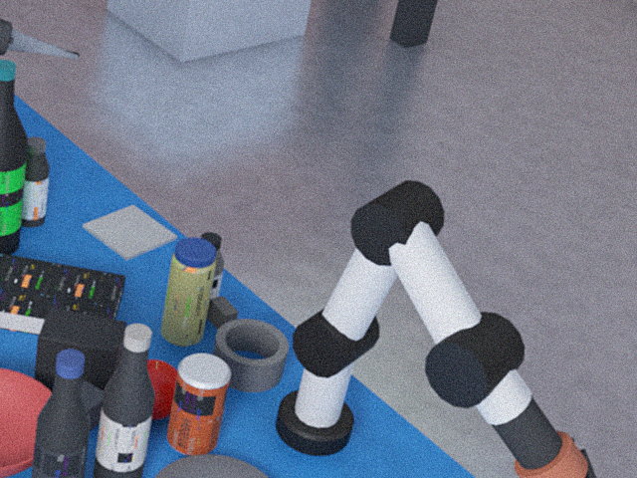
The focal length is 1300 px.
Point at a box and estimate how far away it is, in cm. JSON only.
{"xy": [82, 338], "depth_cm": 166.4}
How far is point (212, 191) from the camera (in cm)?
356.7
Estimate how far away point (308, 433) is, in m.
1.68
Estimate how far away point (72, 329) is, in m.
1.68
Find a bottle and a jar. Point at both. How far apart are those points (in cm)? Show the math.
Bottle: at (126, 410), depth ~ 150.0 cm
Jar: at (188, 292), depth ~ 177.1 cm
Gap across the image ~ 13.3 cm
Depth gap = 177.1 - 150.0 = 27.1 cm
Straight-line distance = sqrt(gap across the image**2 + depth gap**2) = sqrt(13.3**2 + 27.1**2) = 30.2 cm
